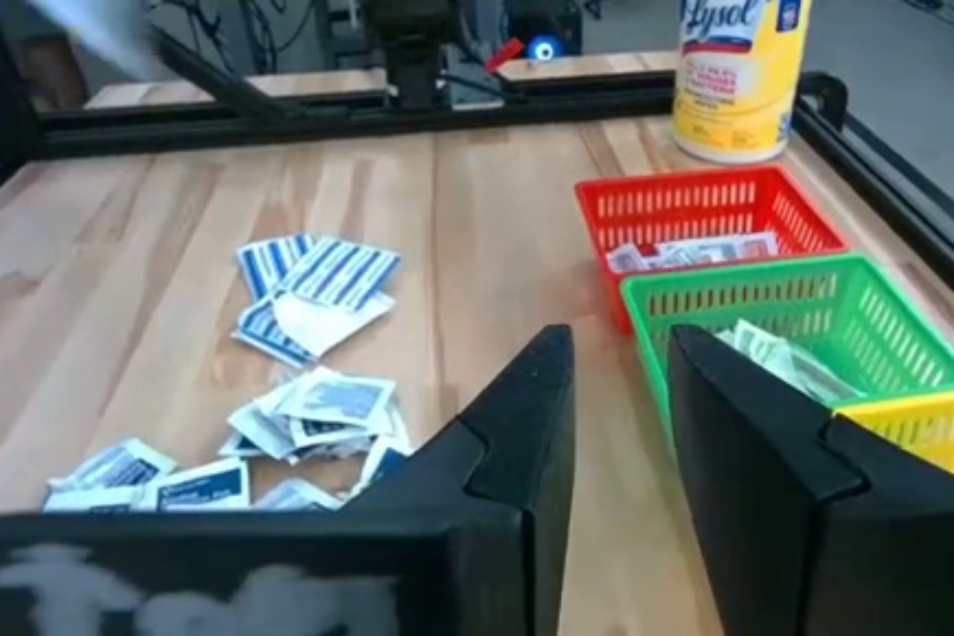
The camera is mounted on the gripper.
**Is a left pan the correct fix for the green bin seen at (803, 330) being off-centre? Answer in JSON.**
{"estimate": "no"}

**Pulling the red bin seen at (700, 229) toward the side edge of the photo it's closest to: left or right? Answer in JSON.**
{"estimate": "right"}

